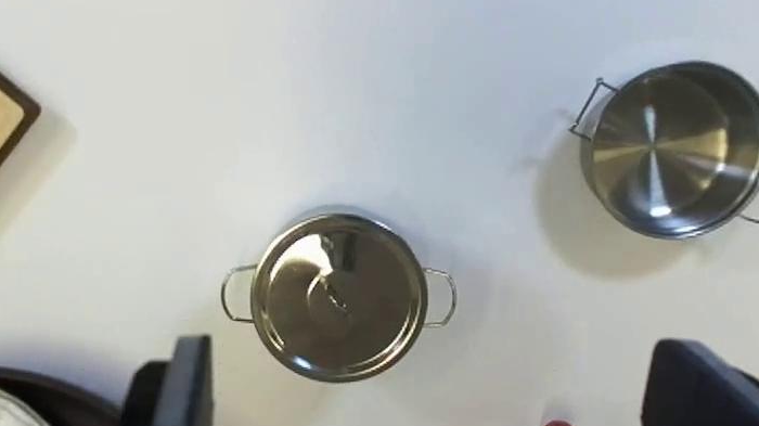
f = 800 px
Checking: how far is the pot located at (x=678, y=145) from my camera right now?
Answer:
46.8 cm
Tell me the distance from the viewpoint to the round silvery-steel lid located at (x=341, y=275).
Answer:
44.4 cm
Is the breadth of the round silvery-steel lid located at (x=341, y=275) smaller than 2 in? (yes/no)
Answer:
no
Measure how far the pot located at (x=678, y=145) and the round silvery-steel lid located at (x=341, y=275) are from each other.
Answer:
21.6 cm
